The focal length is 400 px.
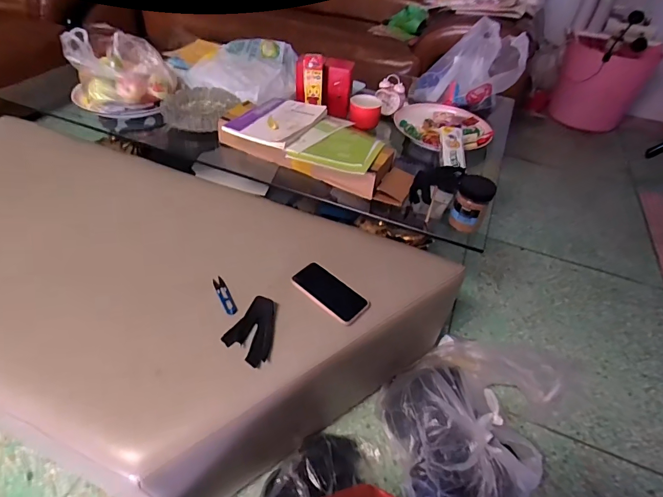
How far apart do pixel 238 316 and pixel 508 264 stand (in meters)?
1.19

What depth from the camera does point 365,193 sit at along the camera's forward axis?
3.202 ft

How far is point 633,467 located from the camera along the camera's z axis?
3.341ft

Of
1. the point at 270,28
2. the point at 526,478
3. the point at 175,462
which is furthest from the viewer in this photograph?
the point at 270,28

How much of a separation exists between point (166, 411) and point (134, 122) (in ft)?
3.65

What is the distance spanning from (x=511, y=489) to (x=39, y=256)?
3.530 ft

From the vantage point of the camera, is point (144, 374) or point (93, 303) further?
point (93, 303)

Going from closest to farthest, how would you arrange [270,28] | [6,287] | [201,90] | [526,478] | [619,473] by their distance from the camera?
[6,287]
[526,478]
[619,473]
[201,90]
[270,28]

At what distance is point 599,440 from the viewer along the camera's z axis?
41.96 inches

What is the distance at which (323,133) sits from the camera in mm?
1076

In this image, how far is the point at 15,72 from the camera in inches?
72.49

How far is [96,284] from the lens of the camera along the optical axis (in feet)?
2.60

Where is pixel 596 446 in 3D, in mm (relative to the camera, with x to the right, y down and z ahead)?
(695, 519, 1052)

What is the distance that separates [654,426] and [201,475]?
1219 millimetres

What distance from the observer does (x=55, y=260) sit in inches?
31.57

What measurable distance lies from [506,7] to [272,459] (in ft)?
6.77

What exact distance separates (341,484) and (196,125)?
3.168ft

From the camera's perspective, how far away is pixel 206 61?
1331 millimetres

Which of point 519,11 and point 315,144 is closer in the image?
point 315,144

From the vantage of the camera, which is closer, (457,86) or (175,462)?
(175,462)

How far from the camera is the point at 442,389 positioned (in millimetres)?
936

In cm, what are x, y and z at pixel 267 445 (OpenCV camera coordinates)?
(-13.0, 40.1, 81.8)

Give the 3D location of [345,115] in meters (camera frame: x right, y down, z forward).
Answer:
(0.047, -0.433, 1.313)
